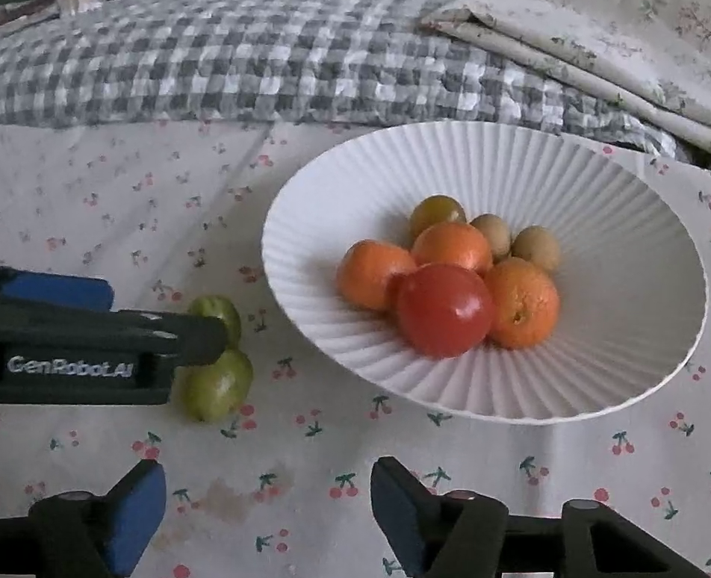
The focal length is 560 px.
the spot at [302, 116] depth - 41 cm.
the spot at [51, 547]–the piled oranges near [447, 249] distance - 21 cm.
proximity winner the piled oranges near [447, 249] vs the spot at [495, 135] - The piled oranges near [447, 249].
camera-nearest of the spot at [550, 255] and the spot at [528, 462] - The spot at [528, 462].
